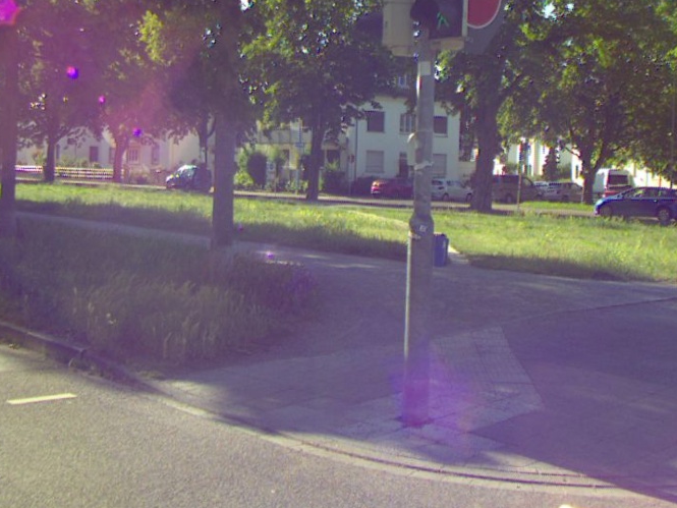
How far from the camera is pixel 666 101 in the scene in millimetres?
54234

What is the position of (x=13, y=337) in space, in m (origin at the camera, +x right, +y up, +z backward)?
(-3.04, -0.76, -9.22)

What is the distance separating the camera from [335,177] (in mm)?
69174

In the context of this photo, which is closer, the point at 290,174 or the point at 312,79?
the point at 312,79

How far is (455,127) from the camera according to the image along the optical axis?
256 feet

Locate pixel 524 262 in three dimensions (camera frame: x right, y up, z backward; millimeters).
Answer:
(2674, -91, -15369)

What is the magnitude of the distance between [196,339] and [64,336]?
1.30 metres

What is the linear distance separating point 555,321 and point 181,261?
169 inches

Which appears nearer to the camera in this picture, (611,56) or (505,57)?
(505,57)

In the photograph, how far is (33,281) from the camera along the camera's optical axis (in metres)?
12.0

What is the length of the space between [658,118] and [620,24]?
16.7 meters

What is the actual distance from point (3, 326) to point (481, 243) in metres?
11.9

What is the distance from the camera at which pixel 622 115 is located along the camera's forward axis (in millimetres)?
51959

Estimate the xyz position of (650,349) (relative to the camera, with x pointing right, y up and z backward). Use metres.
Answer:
(2.56, -0.76, -8.98)

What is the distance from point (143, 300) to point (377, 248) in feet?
25.9

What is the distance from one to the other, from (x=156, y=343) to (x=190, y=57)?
46.2 meters

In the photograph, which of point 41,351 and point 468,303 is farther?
point 468,303

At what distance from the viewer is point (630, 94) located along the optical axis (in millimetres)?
51712

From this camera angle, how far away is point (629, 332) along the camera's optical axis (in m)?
9.70

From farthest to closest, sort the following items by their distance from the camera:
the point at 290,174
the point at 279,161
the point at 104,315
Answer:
the point at 290,174, the point at 279,161, the point at 104,315

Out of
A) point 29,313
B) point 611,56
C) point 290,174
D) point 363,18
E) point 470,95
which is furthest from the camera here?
point 290,174

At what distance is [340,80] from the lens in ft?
168

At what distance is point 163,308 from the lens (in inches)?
339
